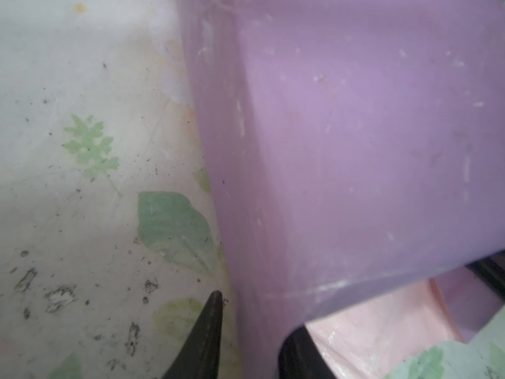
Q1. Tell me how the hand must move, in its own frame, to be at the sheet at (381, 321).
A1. Right by 8.1 centimetres, down by 4.1 centimetres, forward by 1.8 centimetres

